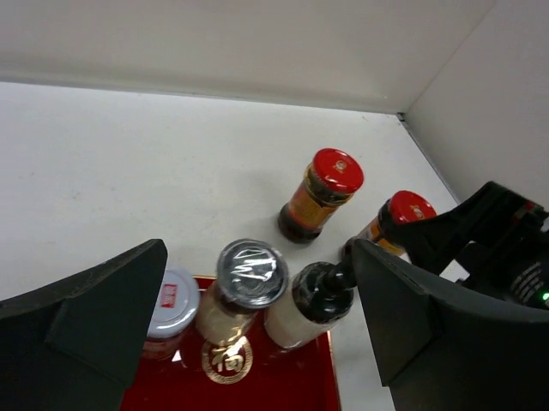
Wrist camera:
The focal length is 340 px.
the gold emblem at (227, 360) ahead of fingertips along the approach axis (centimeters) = 2.1
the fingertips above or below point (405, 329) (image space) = above
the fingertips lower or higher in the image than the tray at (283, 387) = higher
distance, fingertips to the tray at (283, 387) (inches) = 10.8
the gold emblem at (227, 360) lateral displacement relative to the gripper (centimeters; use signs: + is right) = -3.8
